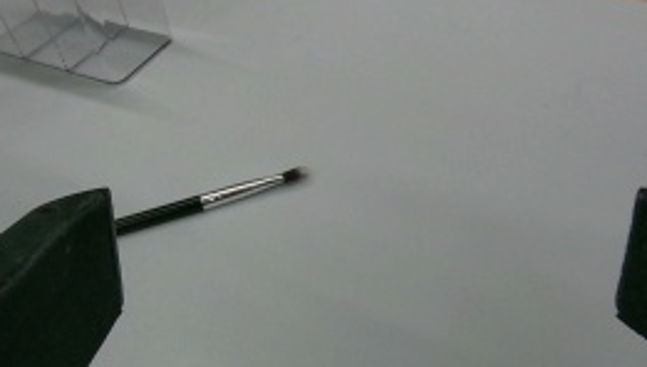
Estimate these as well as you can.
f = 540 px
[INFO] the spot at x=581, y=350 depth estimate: 19.9 centimetres.
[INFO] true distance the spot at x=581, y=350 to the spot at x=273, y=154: 16.4 centimetres.
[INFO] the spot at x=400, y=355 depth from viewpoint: 20.2 centimetres.
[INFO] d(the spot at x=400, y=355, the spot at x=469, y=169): 10.4 centimetres.
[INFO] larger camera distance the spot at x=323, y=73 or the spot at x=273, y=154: The spot at x=323, y=73.
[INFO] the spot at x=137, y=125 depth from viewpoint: 30.5 centimetres.
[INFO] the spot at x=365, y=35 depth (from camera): 35.0 centimetres.
